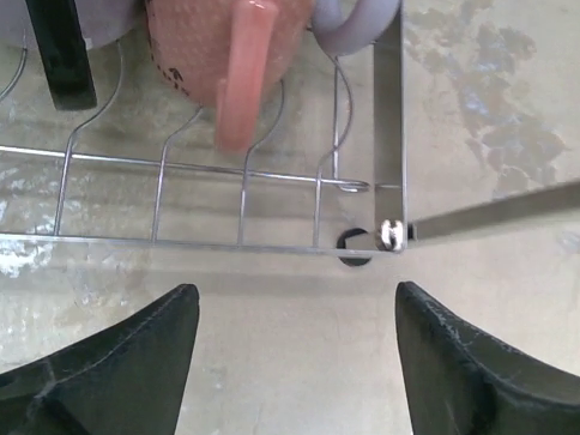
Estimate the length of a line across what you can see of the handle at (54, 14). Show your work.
Physical size ≈ 1.3 cm
Edges: (31, 20), (75, 9)
Size in the image = √((75 - 31)² + (20 - 9)²) = 45 px
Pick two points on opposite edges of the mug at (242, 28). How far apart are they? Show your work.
Physical size ≈ 6.1 cm
Edges: (147, 4), (299, 43)
Size in the image = √((299 - 147)² + (43 - 4)²) = 157 px
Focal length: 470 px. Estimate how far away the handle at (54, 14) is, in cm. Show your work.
Depth = focal length · physical size / size in the image = 470 · 1.3 / 45 = 13.6 cm
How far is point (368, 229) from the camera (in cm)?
29.7
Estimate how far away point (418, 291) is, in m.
0.14
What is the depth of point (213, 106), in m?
0.21
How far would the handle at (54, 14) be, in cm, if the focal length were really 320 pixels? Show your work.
Depth = focal length · physical size / size in the image = 320 · 1.3 / 45 = 9.2 cm
